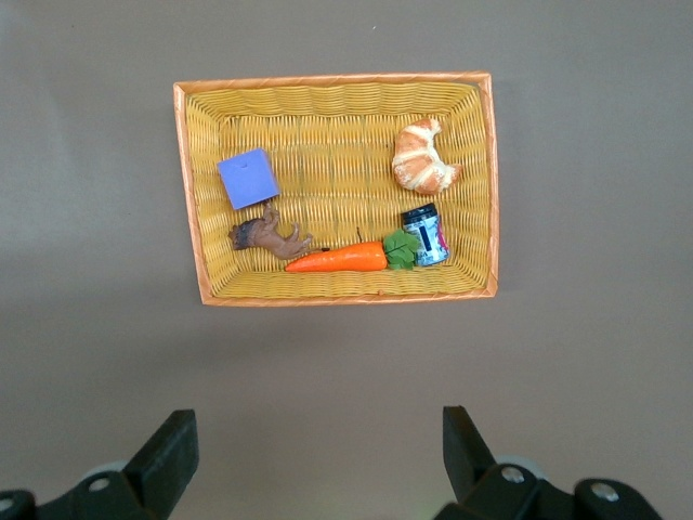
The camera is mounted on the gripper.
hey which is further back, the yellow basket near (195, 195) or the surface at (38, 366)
Looks like the surface at (38, 366).
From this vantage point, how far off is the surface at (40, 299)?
I'd say 0.615 m.
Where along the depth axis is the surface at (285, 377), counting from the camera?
Its depth is about 0.630 m.
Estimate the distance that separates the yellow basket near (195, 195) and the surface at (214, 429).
It's about 0.360 m.
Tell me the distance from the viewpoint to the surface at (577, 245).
Looks like 0.605 m.
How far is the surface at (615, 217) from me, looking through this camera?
0.600 m or so.
